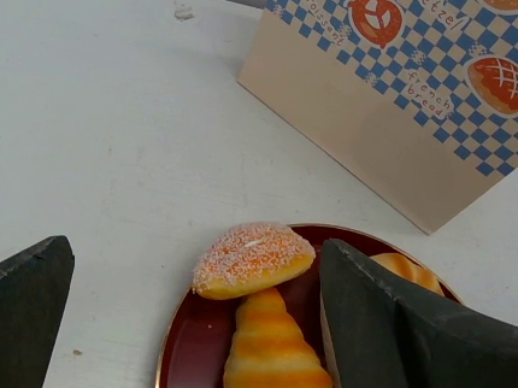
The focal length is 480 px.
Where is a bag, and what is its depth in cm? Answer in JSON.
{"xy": [436, 35], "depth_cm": 37.6}
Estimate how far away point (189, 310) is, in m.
0.397
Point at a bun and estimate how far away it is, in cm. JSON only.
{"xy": [252, 259], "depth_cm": 36.3}
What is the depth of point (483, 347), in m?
0.064
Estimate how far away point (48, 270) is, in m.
0.129
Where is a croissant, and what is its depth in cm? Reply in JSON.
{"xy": [275, 378], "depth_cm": 34.4}
